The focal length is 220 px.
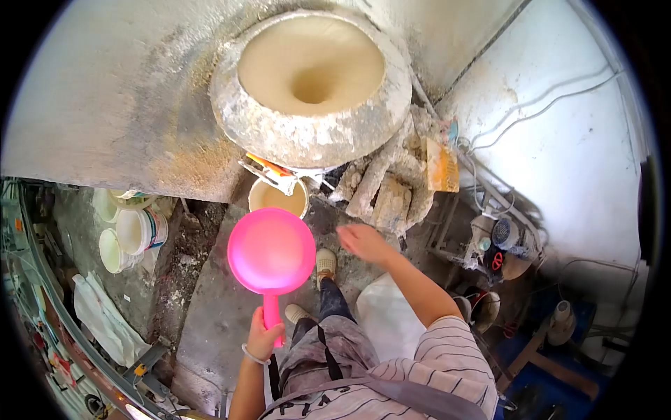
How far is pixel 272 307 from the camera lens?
407 mm

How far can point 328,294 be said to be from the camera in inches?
37.18

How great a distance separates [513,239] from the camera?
71.5 cm

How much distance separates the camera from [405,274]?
0.384 meters

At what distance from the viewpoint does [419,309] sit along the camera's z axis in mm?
370

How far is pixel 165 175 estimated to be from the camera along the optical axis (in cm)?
50.6

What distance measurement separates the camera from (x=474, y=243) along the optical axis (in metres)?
0.862

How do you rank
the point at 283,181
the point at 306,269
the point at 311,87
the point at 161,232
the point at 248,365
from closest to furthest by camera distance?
the point at 248,365 → the point at 306,269 → the point at 311,87 → the point at 283,181 → the point at 161,232

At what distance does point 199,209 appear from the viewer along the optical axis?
118.0 centimetres

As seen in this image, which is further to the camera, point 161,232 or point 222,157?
point 161,232

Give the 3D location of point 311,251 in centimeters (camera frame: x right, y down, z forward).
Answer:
(-3.4, 8.6, 45.5)

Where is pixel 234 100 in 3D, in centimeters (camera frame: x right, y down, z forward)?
(-20.5, -24.5, 39.8)

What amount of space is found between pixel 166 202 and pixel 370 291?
4.309 feet

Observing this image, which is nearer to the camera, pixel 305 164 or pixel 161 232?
pixel 305 164

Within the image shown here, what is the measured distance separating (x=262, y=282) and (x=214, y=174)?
0.594 m

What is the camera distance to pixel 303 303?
1181 mm

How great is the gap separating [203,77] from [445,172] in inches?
29.13

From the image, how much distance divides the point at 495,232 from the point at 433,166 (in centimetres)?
64.1

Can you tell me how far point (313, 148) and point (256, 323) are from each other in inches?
14.63

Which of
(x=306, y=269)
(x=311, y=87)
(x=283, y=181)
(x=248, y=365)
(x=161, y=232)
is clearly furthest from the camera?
(x=161, y=232)

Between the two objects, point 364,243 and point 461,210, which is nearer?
point 364,243

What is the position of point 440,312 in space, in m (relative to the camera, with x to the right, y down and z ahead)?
(0.214, 0.190, 0.337)

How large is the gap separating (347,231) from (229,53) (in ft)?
1.813
